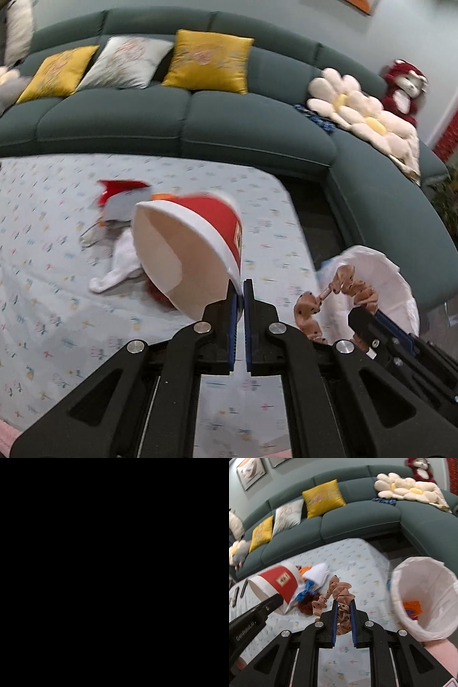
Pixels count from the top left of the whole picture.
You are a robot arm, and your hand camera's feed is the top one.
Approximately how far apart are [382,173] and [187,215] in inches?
41.40

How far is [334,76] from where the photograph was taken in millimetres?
1030

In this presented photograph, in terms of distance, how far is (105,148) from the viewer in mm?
733

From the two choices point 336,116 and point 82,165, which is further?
point 336,116

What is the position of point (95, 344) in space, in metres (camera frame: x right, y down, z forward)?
(-0.170, 0.145, 0.206)

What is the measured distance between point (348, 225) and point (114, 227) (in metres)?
0.822

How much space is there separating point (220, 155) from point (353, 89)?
110.6cm

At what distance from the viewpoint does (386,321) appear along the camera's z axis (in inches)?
4.68

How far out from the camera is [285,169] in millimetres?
936

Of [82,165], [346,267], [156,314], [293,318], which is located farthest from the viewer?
[82,165]

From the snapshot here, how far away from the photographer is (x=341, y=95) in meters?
1.089

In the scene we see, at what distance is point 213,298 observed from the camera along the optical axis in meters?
0.138

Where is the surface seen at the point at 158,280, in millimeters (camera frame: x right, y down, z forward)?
(-51, 36, 145)

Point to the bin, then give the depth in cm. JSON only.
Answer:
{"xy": [395, 282], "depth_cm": 37.3}

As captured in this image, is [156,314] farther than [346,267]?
Yes

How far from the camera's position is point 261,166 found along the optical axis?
0.918 m

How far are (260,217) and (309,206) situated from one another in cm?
88.6

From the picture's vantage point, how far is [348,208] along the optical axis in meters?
0.762
